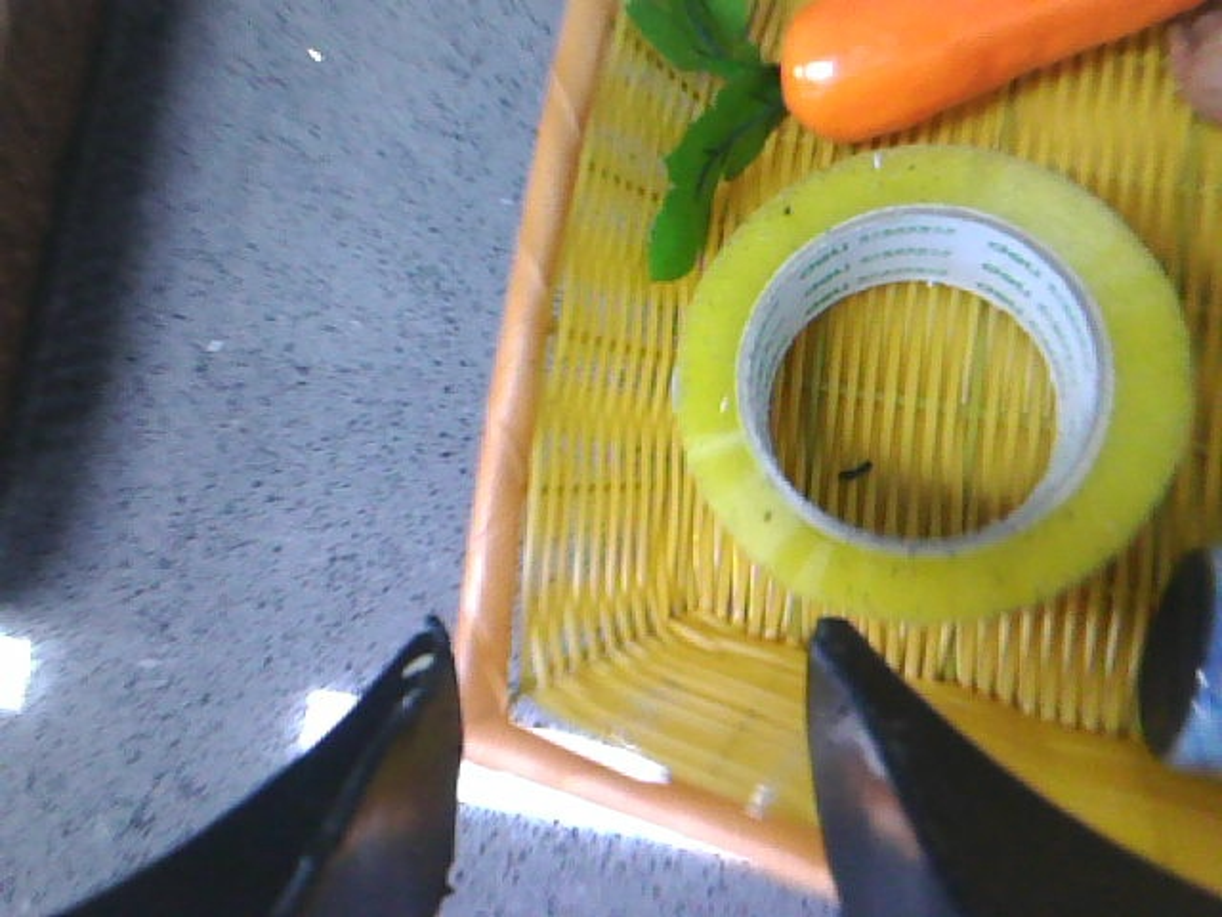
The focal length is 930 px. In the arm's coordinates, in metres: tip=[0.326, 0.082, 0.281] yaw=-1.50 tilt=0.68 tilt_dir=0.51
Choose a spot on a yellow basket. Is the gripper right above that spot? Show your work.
Yellow basket: pixel (663, 644)
Spot straight below the gripper: (804, 675)
Gap right in the image ≈ -0.033 m
Gap up in the image ≈ 0.008 m
Image right, in the arm's axes = (cos(yaw), sin(yaw)) = (cos(-1.50), sin(-1.50)) = (0.071, -0.997)
Image up, in the arm's axes = (-sin(yaw), cos(yaw)) = (0.997, 0.071)
Move = gap right × image right + gap up × image up = -0.033 × (0.071, -0.997) + 0.008 × (0.997, 0.071) = (0.006, 0.033) m
Target = tip + move = (0.326, 0.082) + (0.006, 0.033) = (0.332, 0.115) m
Length of the move = √(0.006² + 0.033²) = 0.034 m
Lined up (within 0.02 m)? 0.034 ≥ 0.02, so no
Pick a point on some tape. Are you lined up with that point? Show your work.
Tape: pixel (978, 220)
Spot straight below the gripper: (804, 675)
Gap right in the image ≈ 0.055 m
Gap up in the image ≈ 0.103 m
Image right, in the arm's axes = (cos(yaw), sin(yaw)) = (cos(-1.50), sin(-1.50)) = (0.071, -0.997)
Image up, in the arm's axes = (-sin(yaw), cos(yaw)) = (0.997, 0.071)
Move = gap right × image right + gap up × image up = 0.055 × (0.071, -0.997) + 0.103 × (0.997, 0.071) = (0.107, -0.048) m
Target = tip + move = (0.326, 0.082) + (0.107, -0.048) = (0.433, 0.034) m
Length of the move = √(0.107² + (-0.048)²) = 0.117 m
Lined up (within 0.02 m)? 0.117 ≥ 0.02, so no
